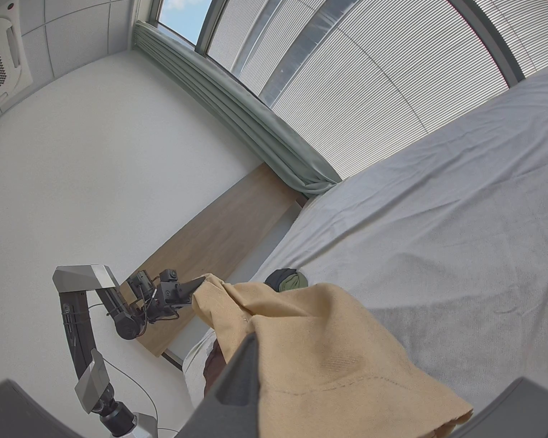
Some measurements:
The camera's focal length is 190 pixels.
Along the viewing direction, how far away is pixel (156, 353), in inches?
around 26.5 in
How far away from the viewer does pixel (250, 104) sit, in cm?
around 121.6 cm
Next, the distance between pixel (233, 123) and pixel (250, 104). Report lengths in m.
around 0.222 m
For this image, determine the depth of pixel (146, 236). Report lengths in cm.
around 91.3 cm
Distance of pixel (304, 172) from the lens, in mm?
around 1350 mm
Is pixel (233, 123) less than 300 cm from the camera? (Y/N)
Y
